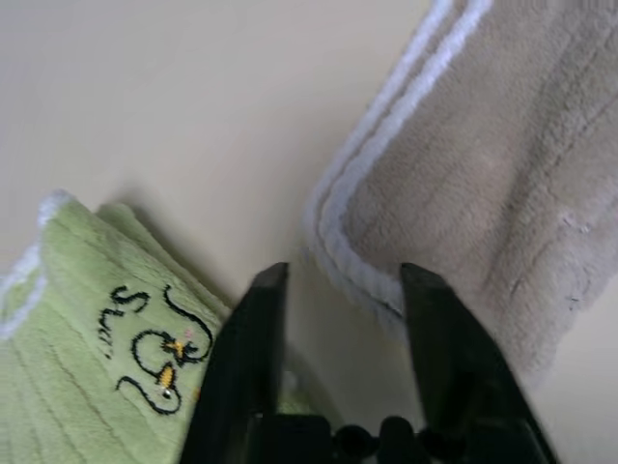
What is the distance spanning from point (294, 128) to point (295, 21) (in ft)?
0.176

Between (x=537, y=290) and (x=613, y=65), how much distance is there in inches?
3.78

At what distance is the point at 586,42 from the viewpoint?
0.156 m

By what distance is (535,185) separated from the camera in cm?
15.0

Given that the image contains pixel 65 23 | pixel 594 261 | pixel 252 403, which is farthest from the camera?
pixel 65 23

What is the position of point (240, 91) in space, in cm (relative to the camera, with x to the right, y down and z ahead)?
(-3.4, -7.2, 18.9)

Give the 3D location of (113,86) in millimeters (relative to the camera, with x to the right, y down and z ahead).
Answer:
(-110, -84, 212)

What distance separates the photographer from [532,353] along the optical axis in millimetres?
148

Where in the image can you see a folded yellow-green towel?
(87, 319)

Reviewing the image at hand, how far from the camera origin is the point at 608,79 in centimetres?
15.1

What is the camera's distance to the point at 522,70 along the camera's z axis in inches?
6.22

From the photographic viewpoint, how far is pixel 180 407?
0.125 meters

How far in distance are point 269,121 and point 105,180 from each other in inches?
3.91

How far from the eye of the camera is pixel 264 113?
0.185 m

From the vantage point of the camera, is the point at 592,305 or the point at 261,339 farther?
the point at 592,305

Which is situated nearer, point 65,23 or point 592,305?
point 592,305

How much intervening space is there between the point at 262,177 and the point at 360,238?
0.056 metres

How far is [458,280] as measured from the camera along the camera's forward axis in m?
0.155
